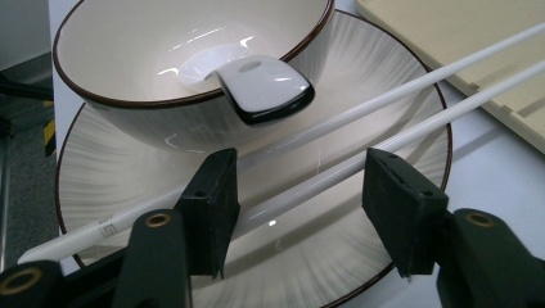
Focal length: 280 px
- Looking at this photo, what's the depth of the plate near (116, 167) (cm)? Digits only.
= 14.9
- i need the depth for the spot at pixel (194, 200)
Use cm. Digits only.
= 6.9
- What is the distance between the camera and the spot at pixel (482, 200) (cm)? Digits only.
= 12.6
